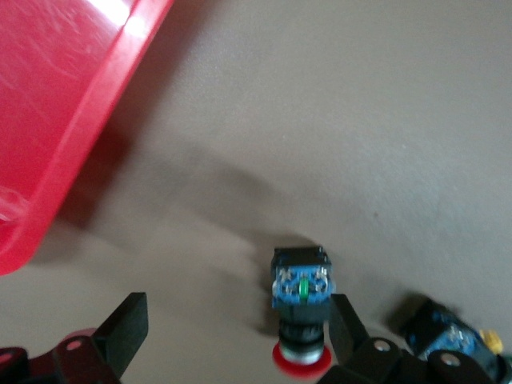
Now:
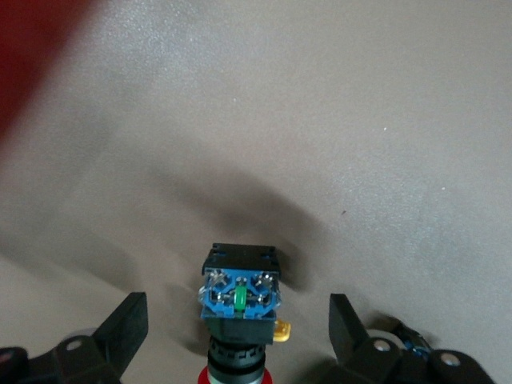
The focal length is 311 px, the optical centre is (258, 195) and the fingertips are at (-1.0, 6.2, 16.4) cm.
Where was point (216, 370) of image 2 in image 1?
[288, 344]
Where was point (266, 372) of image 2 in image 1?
[324, 344]
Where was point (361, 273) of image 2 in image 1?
[393, 261]
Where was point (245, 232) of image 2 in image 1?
[299, 236]
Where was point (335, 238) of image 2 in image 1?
[371, 235]
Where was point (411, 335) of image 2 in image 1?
[439, 308]
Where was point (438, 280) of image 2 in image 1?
[457, 261]
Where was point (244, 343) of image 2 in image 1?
[308, 323]
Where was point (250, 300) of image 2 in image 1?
[311, 290]
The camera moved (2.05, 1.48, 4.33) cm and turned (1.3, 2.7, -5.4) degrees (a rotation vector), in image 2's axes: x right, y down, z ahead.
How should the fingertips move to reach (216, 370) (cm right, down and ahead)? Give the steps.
In image 1: (288, 344)
Lens distortion: small
Corrected for the turn = (288, 344) rotated by (-1.3, -2.7, 5.4) degrees = (259, 354)
Disparity in x = 259 - 216 = 43 px
Pixels from centre = 259 - 258 = 1 px
Depth = (focal length * move right - pixels from centre * move ahead) / disparity = (311 * 2.05 - 1 * 4.33) / 43 = (637.55 - 4.33) / 43 = 633.22 / 43 = 14.7 cm
Right of the camera = (x - centre x) * depth / focal length = (216 - 258) * 14.7 / 311 = -2.0 cm
Down from the camera = (y - centre y) * depth / focal length = (370 - 195) * 14.7 / 311 = 8.3 cm
From the fingertips = (right, down, depth) - fingertips = (-2.0, 8.3, 14.7) - (-1.0, 6.2, 16.4) = (-1.0, 2.1, -1.7) cm
Would the fingertips close on that exact spot? no
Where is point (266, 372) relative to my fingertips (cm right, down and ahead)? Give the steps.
In image 1: (324, 344)
Lens distortion: small
Corrected for the turn = (324, 344) rotated by (-1.3, -2.7, 5.4) degrees = (295, 356)
Disparity in x = 295 - 266 = 29 px
Pixels from centre = 295 - 258 = 37 px
Depth = (focal length * move right - pixels from centre * move ahead) / disparity = (311 * 2.05 - 37 * 4.33) / 29 = (637.55 - 160.21) / 29 = 477.34 / 29 = 16.5 cm
Right of the camera = (x - centre x) * depth / focal length = (266 - 258) * 16.5 / 311 = 0.4 cm
Down from the camera = (y - centre y) * depth / focal length = (372 - 195) * 16.5 / 311 = 9.4 cm
From the fingertips = (right, down, depth) - fingertips = (0.4, 9.4, 16.5) - (-1.0, 6.2, 16.4) = (1.4, 3.2, 0.1) cm
Would the fingertips close on that exact spot? no
